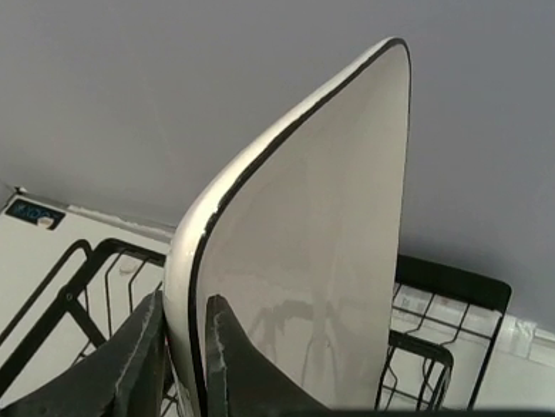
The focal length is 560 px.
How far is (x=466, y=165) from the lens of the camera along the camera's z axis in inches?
19.01

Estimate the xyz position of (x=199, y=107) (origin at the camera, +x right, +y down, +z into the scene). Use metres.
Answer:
(-0.078, -0.100, 0.558)

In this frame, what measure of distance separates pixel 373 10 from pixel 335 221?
247 mm

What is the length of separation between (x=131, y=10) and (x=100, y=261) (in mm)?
230

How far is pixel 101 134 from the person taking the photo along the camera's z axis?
2.161ft

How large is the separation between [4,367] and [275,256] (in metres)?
0.272

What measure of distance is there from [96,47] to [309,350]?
0.436 metres

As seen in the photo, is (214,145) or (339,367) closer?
(339,367)

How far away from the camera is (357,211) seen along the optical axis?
0.224 meters

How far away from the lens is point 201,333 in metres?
0.122

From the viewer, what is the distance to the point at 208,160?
0.618m

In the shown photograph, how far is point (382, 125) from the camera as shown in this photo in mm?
214

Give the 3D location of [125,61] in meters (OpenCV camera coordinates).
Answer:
(-0.151, -0.145, 0.548)

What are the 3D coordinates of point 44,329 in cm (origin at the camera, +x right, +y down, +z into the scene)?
(-16.7, 8.6, 37.9)

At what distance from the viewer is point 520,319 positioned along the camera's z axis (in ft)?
1.943

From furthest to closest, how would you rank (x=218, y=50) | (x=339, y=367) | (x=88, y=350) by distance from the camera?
(x=88, y=350) → (x=218, y=50) → (x=339, y=367)

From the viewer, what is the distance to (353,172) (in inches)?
8.30

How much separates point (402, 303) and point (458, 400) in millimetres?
115

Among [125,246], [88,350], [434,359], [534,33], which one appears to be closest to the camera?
[434,359]

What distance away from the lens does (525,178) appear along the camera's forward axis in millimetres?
467

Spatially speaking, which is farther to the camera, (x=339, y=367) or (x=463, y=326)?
(x=463, y=326)

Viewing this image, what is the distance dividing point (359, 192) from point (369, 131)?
2.4 centimetres

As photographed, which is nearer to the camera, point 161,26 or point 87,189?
point 161,26
